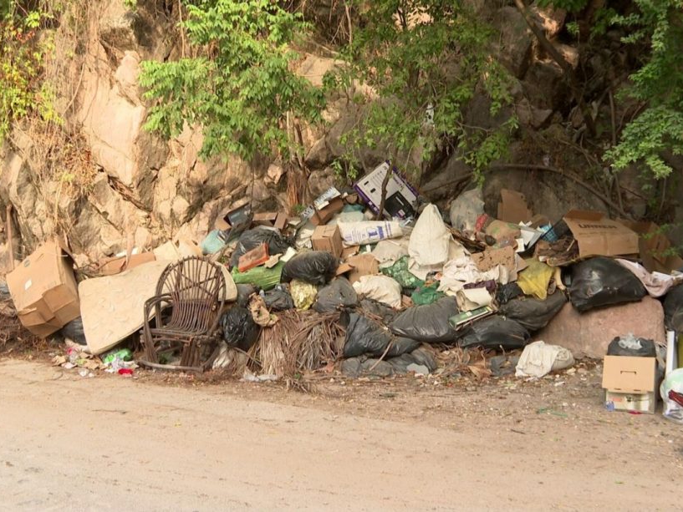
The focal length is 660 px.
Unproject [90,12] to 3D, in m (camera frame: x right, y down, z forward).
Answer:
(-3.58, -3.48, 9.39)

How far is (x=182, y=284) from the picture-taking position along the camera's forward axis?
6.65 m

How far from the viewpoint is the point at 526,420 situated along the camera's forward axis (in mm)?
4664

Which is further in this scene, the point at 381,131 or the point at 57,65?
the point at 57,65

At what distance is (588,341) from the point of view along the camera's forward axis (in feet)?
20.3

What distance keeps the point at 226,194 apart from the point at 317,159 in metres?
1.37

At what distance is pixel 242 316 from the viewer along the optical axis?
630cm

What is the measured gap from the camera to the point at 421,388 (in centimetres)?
560

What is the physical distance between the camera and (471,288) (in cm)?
634

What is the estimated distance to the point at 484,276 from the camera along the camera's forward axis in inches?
254

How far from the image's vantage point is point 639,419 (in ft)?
15.2

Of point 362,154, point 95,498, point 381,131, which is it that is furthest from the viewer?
point 362,154

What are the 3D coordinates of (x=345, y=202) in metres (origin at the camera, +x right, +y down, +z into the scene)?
(0.05, -0.66, 8.20)

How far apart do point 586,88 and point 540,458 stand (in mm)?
6503

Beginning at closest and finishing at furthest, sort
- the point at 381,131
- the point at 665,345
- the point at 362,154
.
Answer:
the point at 665,345 → the point at 381,131 → the point at 362,154

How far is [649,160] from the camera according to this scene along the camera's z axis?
5054 millimetres

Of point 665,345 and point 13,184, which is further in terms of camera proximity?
point 13,184

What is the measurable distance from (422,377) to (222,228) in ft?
12.0

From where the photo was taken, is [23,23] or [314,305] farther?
[23,23]

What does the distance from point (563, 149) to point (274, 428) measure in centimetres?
579

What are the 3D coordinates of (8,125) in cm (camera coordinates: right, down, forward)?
(-466, -183, 918)

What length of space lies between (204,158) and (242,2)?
1.68 m

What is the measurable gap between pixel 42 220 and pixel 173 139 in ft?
7.05
